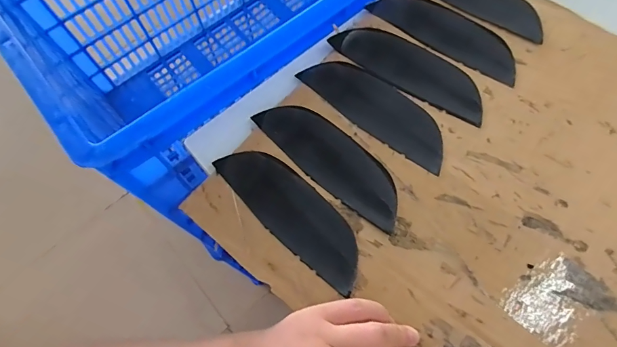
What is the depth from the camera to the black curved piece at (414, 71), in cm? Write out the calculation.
Edges: (328, 38), (482, 115)
Physical span across the line of sight ≈ 15.2 cm
Span in the image = √((482 − 328)² + (115 − 38)²) = 172 px
Focal length ≈ 390 px
Depth = focal length × physical span / span in the image = 390 × 15.2 / 172 = 34.5 cm
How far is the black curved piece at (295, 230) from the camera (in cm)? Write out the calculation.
Edges: (217, 159), (352, 288)
Physical span across the line of sight ≈ 14.6 cm
Span in the image = √((352 − 217)² + (288 − 159)²) = 187 px
Depth = focal length × physical span / span in the image = 390 × 14.6 / 187 = 30.4 cm
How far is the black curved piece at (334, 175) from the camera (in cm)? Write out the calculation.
Edges: (258, 112), (393, 231)
Physical span across the line of sight ≈ 14.6 cm
Span in the image = √((393 − 258)² + (231 − 112)²) = 180 px
Depth = focal length × physical span / span in the image = 390 × 14.6 / 180 = 31.6 cm
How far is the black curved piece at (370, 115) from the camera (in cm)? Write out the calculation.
Edges: (298, 73), (441, 165)
Physical span across the line of sight ≈ 14.5 cm
Span in the image = √((441 − 298)² + (165 − 73)²) = 170 px
Depth = focal length × physical span / span in the image = 390 × 14.5 / 170 = 33.3 cm
